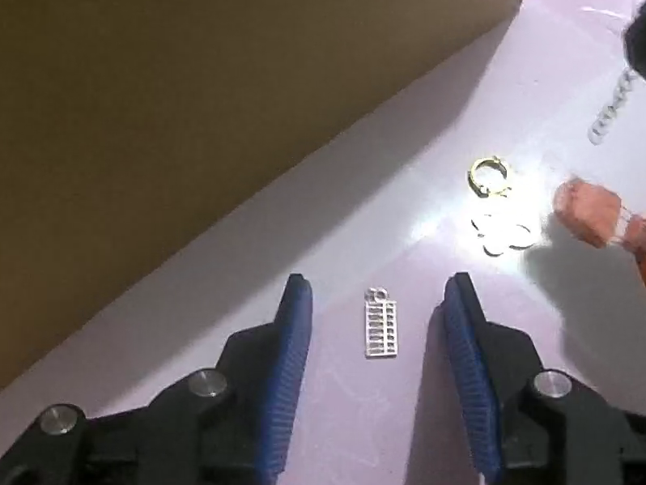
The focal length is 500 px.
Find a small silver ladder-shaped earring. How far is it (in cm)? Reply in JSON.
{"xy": [380, 329], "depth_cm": 12.0}
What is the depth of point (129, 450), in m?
0.064
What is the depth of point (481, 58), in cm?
16.9
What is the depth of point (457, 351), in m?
0.099
